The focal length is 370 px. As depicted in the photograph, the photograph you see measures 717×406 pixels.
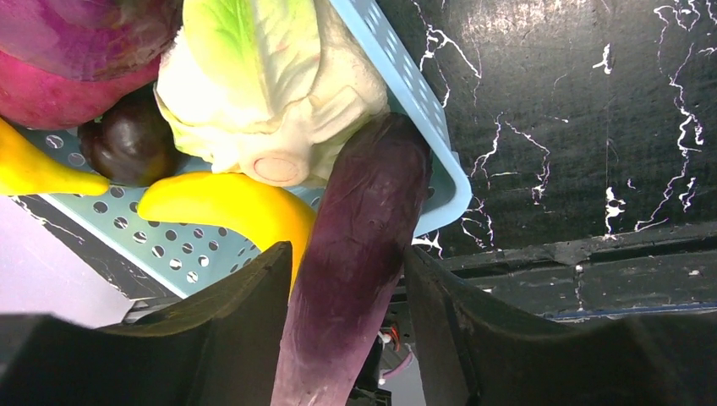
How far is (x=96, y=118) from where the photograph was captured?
0.209 meters

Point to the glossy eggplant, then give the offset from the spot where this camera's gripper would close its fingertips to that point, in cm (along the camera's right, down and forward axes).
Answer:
(364,220), offset (0.7, -1.3, -1.3)

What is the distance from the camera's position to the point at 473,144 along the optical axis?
0.235 meters

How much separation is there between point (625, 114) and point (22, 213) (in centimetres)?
52.8

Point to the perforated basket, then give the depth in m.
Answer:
(406, 84), 0.138 m

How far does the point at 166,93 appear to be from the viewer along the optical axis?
16.3 cm

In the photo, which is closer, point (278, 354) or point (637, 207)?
point (278, 354)

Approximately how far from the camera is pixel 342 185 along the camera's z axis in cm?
14.3

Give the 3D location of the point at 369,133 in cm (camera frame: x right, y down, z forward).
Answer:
(0.7, -3.0, 15.2)

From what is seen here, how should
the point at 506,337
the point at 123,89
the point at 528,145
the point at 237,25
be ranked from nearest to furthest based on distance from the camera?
the point at 506,337 → the point at 237,25 → the point at 123,89 → the point at 528,145

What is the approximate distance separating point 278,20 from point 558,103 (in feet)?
0.545

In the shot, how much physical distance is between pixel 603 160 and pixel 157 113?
0.270 meters

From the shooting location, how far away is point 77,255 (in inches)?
15.95

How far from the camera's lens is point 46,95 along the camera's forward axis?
0.168 metres

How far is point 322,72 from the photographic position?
0.144 metres

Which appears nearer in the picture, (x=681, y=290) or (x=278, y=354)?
(x=278, y=354)

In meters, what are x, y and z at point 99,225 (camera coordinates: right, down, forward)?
(-0.157, 0.012, 0.224)

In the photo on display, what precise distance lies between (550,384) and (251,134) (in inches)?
5.57

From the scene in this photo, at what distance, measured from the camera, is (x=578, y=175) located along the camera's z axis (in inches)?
9.28
